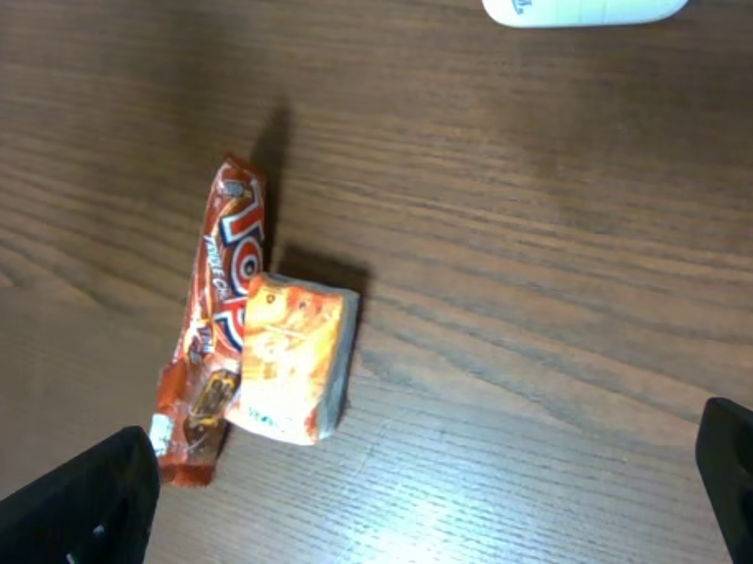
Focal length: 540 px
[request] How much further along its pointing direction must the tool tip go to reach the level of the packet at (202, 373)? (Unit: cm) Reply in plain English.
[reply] Along where the gripper points, the separation between its tips and the packet at (202, 373) is 15.0cm.
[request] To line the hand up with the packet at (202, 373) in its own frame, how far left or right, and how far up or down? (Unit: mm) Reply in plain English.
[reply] In gripper coordinates, pointing the fingers straight at the packet at (202, 373) calls for a shift of 106mm to the left and 91mm down.
